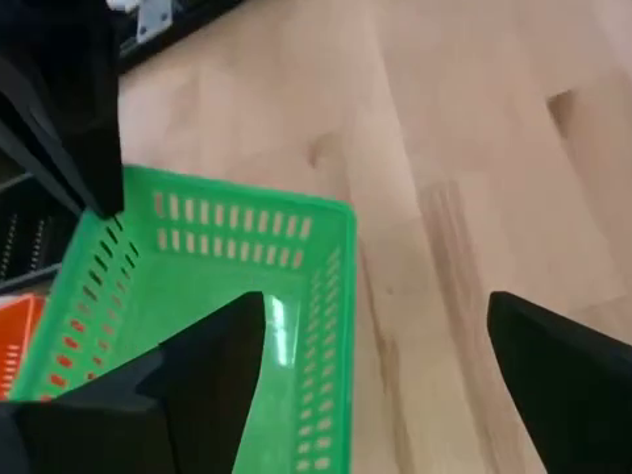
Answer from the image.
Please tell me the depth of point (32,369) as seen from the camera. I need it in millimetres.
=> 156mm
What's the distance to point (319,195) from the camera position? I need it in millimetres.
=> 325mm
Can you tell if point (520,82) is closer to the camera than point (129,73)?
=> yes
Depth to point (574,124), please. I need it in millimetres.
=> 249mm
Let me know the depth of point (526,208). I need it in millimetres.
=> 249mm
Quick one: depth of point (595,40)? I need it in millimetres.
=> 259mm
